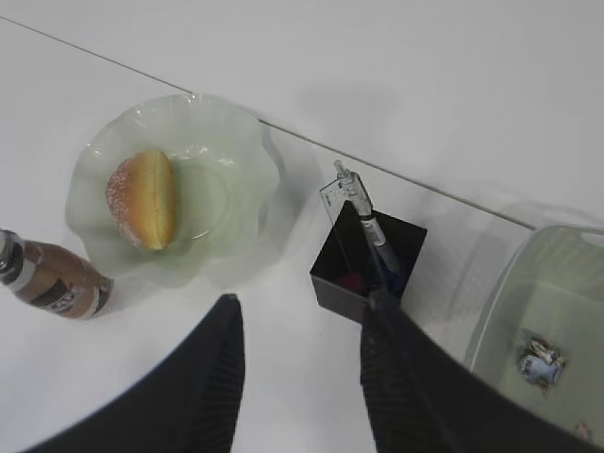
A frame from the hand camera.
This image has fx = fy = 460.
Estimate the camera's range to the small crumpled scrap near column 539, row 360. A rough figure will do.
~40 centimetres.
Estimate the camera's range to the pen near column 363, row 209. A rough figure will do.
~37 centimetres.
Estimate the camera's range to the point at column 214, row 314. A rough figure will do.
~10 centimetres.
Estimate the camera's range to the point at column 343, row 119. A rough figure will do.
~55 centimetres.
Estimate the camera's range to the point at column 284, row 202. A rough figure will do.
~51 centimetres.
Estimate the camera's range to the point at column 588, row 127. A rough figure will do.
~50 centimetres.
